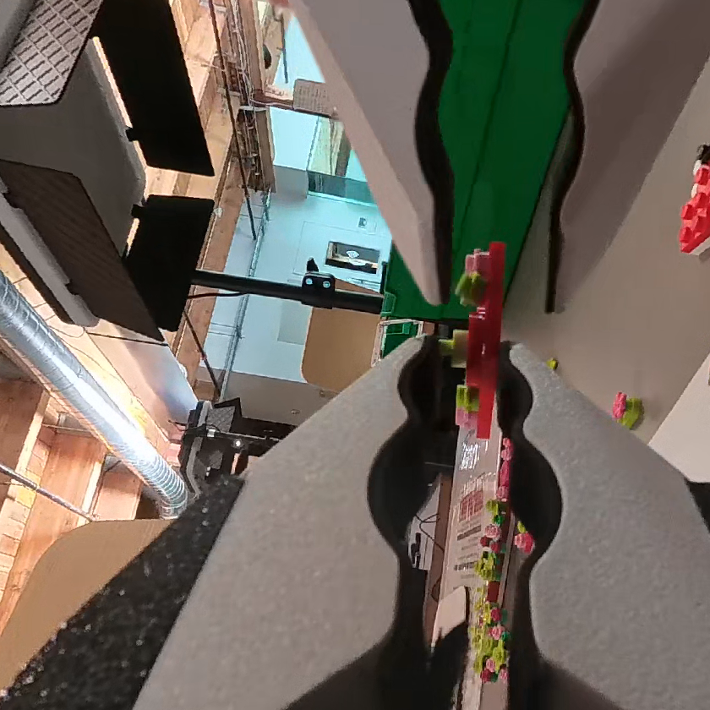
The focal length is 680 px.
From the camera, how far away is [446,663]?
50.5 cm

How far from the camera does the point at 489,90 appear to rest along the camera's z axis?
0.447m

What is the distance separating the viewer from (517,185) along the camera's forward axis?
0.497m

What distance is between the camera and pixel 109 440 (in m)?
5.266

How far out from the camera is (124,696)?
0.068 meters

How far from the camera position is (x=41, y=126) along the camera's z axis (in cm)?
63.3
